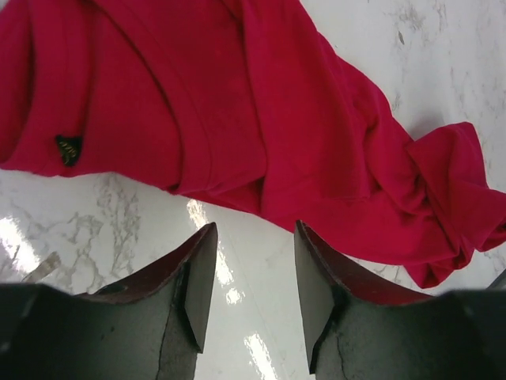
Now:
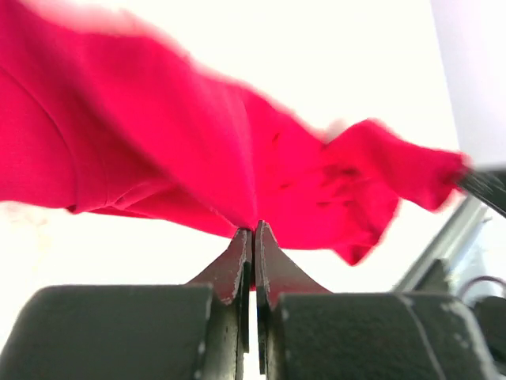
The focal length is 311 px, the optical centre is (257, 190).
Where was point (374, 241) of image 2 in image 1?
[460, 266]
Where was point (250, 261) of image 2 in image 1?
on the gripper
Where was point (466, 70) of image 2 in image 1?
out of view
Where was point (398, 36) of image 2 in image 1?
out of view
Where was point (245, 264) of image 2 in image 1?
on the gripper
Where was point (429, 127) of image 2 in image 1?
out of view
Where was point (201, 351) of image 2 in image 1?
on the gripper
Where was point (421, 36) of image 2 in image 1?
out of view
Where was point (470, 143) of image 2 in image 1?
out of view
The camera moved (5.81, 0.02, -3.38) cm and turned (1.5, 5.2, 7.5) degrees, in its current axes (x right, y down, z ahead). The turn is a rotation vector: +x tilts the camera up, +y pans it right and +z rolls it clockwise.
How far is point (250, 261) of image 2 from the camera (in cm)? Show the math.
Match in image 1: it moves with the camera, so can't triangulate
Estimated depth ≈ 10.0 cm
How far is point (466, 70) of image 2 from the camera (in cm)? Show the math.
Match in image 1: out of view, so can't triangulate
Estimated depth ≈ 52.9 cm
